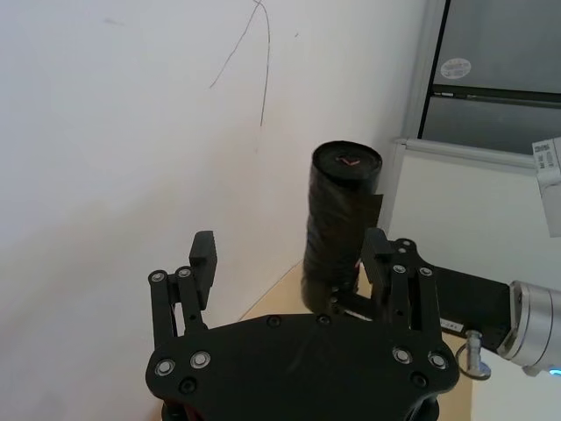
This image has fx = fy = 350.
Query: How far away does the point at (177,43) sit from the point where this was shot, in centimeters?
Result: 24.8 cm
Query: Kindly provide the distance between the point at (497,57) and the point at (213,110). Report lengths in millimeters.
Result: 701 mm
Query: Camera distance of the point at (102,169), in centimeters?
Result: 22.3 cm
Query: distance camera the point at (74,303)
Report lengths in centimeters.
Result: 22.6 cm
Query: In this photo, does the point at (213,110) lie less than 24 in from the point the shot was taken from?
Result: yes
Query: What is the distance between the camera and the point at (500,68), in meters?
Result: 0.718 m
